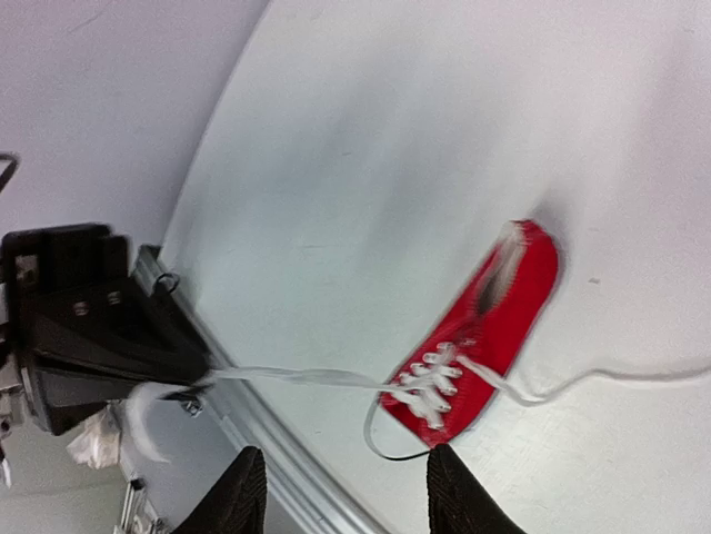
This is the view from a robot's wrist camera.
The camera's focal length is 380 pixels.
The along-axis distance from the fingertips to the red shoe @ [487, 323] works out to 6.6 inches.
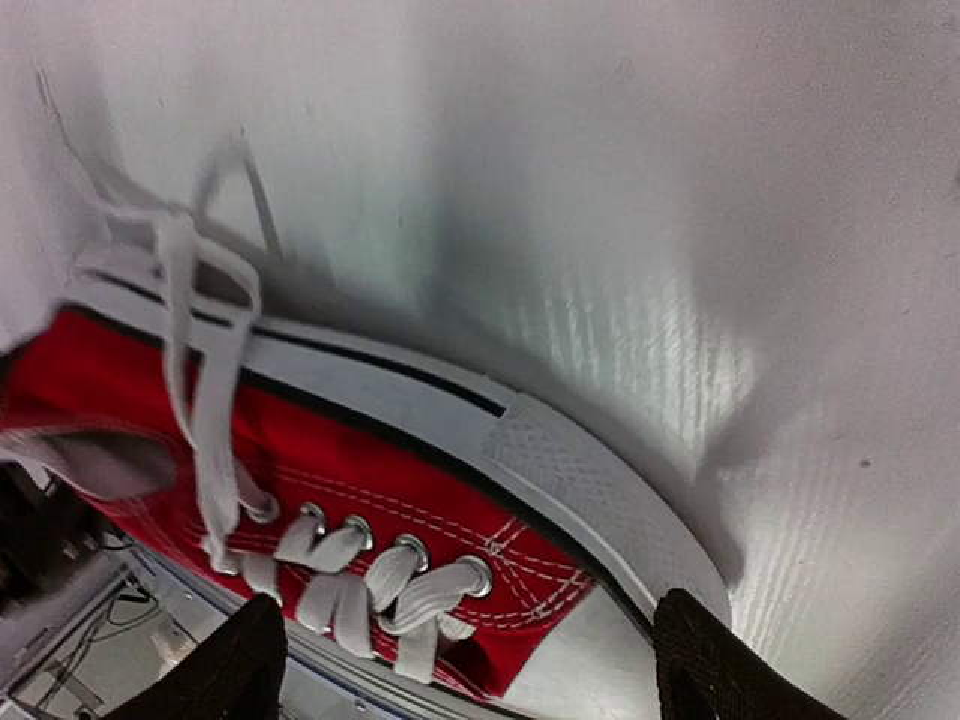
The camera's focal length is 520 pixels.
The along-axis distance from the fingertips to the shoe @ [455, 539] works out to 0.8 inches.
